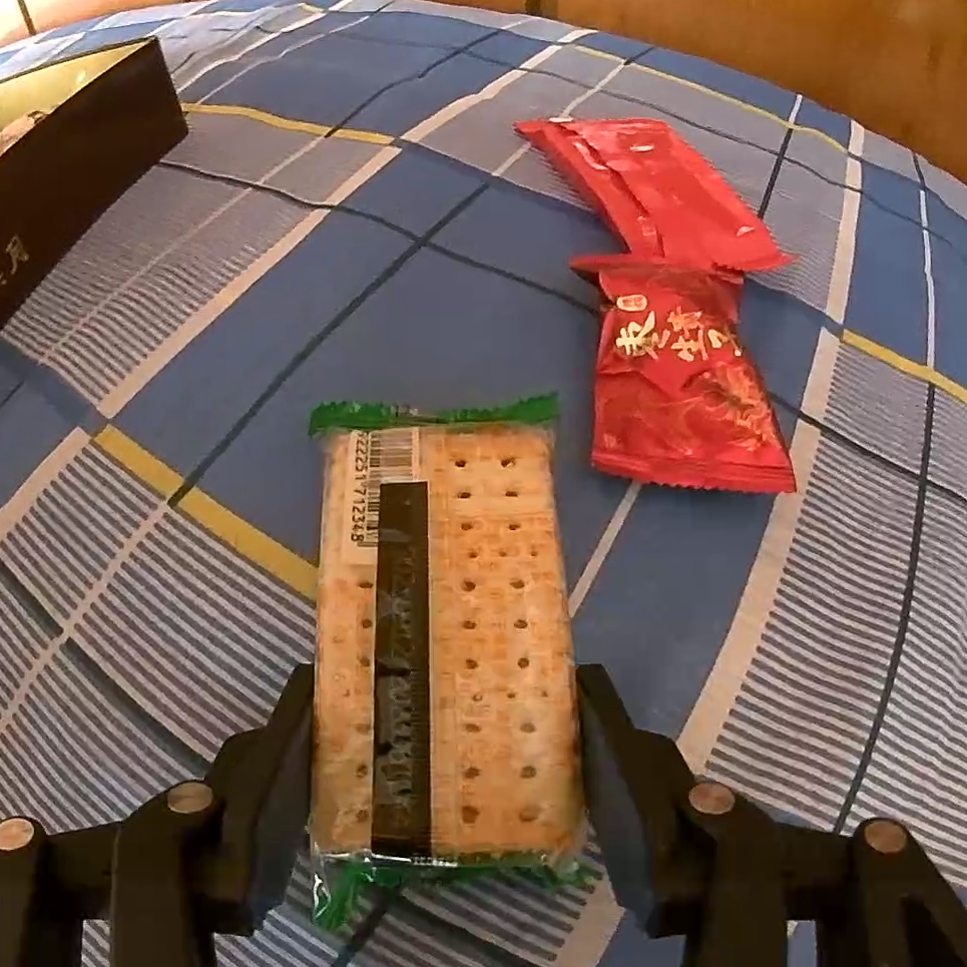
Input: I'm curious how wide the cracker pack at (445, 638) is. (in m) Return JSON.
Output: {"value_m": 0.046}
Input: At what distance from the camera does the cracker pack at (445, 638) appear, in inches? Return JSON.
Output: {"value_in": 4.2}
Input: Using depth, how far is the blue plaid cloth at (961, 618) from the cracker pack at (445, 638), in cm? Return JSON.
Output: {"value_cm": 14.1}
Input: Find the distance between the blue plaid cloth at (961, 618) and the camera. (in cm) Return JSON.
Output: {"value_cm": 12.2}
